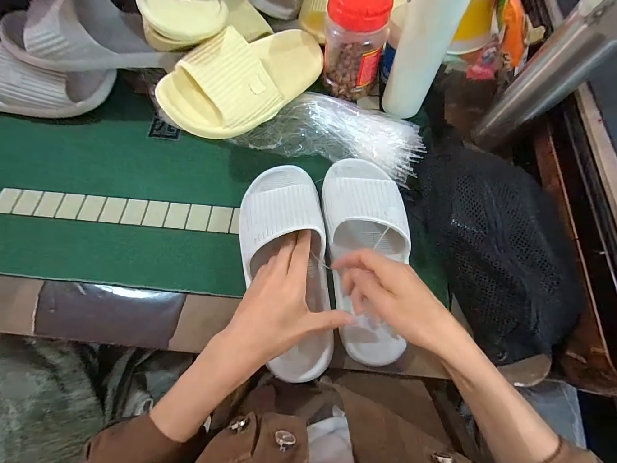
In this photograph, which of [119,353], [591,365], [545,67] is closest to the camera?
[591,365]

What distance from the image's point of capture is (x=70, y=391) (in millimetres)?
512

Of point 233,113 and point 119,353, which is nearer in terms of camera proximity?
point 233,113

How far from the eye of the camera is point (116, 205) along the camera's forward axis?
0.397 meters

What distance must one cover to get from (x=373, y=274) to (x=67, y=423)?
0.600 meters

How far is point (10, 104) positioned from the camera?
42.6 centimetres

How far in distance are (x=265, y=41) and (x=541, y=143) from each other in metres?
0.426

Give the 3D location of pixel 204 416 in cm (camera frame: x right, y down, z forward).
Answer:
(-9.2, 16.5, 24.6)

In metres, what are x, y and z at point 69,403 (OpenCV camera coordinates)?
(-0.436, 0.313, 0.502)

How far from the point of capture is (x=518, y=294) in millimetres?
285

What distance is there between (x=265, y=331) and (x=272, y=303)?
2.7 cm

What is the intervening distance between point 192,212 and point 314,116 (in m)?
0.233

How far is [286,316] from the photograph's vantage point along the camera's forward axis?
0.277 meters

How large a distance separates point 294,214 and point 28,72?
456 mm

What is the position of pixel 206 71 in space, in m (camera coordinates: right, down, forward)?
(-0.126, -0.198, 0.341)

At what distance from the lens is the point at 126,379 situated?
1.941 feet

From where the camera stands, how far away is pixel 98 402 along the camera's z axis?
54.2 cm

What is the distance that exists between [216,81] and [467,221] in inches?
13.84

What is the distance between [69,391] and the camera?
512 millimetres

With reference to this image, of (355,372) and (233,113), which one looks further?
(233,113)

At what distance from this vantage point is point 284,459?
0.673 ft

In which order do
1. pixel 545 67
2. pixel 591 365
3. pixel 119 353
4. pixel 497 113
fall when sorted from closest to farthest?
pixel 591 365 → pixel 545 67 → pixel 497 113 → pixel 119 353

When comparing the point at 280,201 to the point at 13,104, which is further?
the point at 13,104
